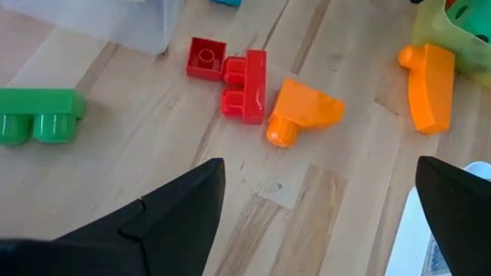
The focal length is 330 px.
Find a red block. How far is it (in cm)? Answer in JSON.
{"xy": [244, 69], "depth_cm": 30.4}
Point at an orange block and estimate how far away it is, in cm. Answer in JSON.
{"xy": [428, 59], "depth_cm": 36.0}
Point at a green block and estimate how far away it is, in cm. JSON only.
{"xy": [16, 110], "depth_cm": 23.7}
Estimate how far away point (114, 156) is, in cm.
27.2
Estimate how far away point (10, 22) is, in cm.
27.9
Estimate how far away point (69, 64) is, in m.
0.282
